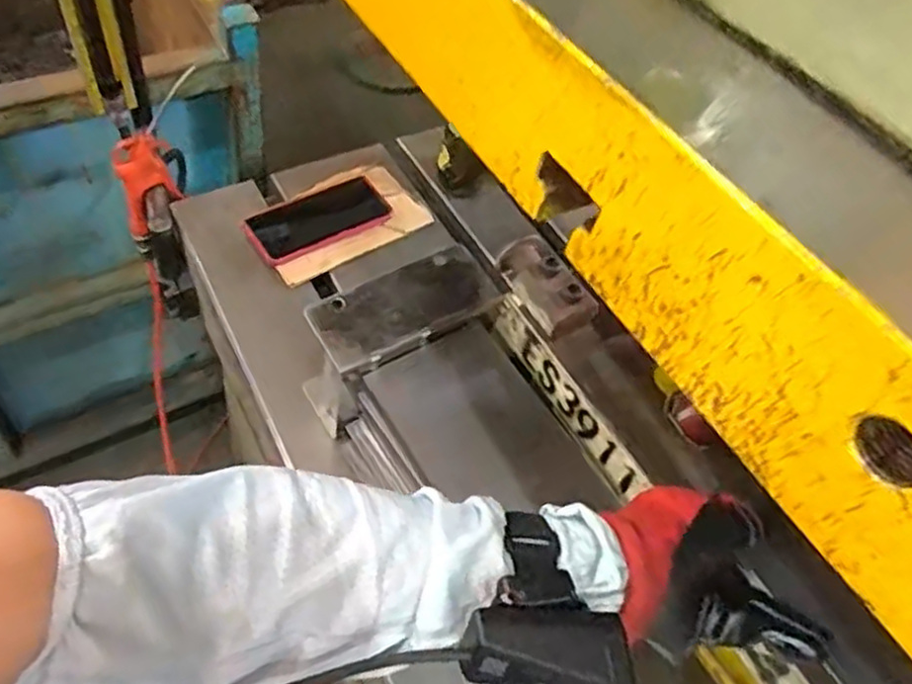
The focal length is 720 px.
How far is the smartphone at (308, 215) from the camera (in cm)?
83.3
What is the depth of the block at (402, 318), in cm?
61.9
